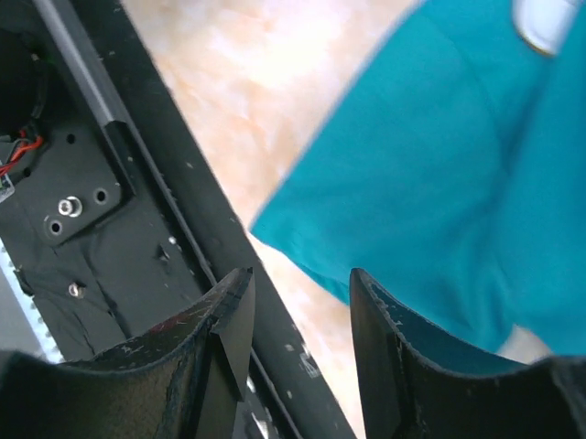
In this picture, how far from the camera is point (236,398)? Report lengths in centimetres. 11.3 centimetres.
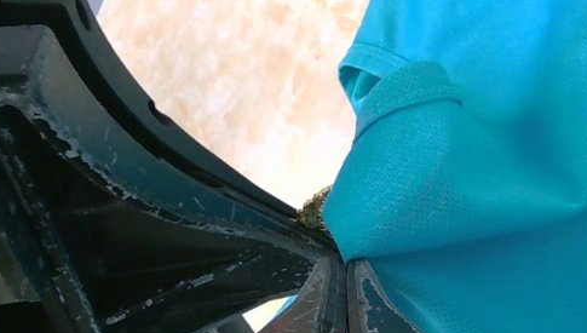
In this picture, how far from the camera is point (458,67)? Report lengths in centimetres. 23.5 centimetres.
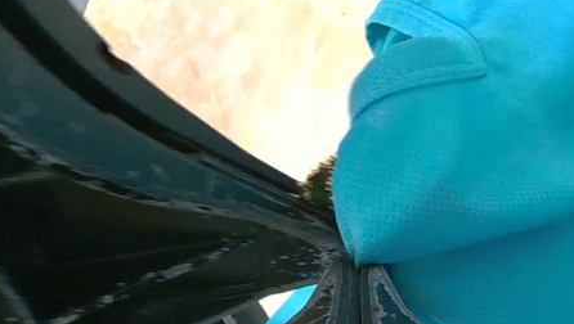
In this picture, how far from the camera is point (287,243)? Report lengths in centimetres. 14.1 centimetres.
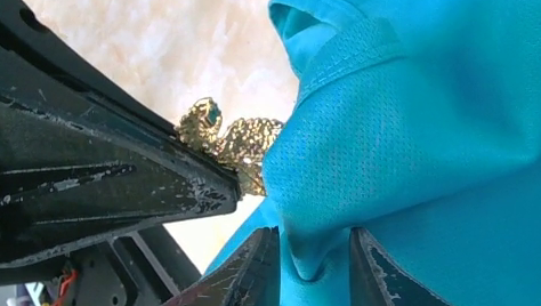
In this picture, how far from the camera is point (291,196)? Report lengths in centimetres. 14.4 centimetres.
